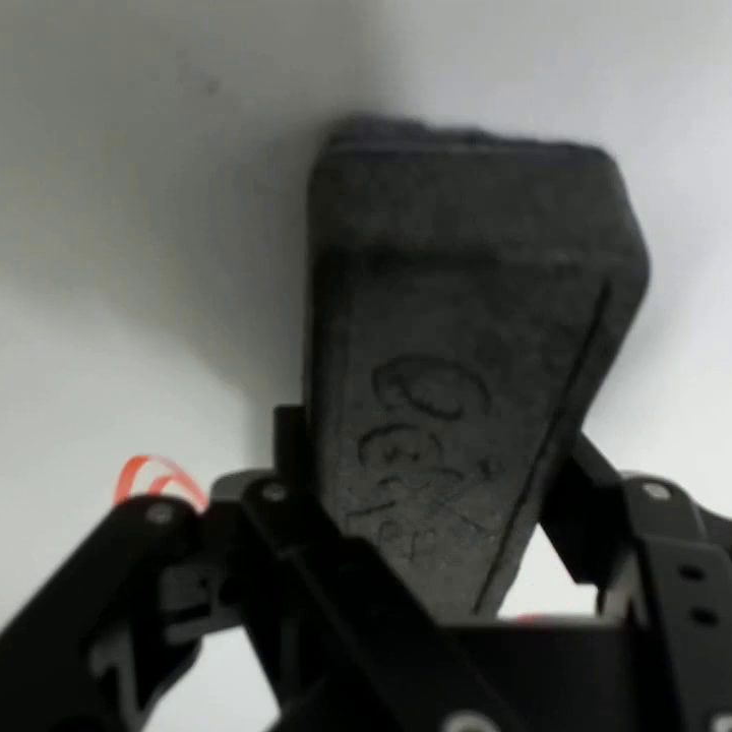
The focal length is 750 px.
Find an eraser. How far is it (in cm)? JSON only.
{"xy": [458, 316], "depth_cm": 10.7}
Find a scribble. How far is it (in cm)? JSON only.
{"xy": [153, 476], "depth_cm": 23.5}
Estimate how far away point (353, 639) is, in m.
0.083
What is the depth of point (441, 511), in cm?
14.6
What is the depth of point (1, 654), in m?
0.087
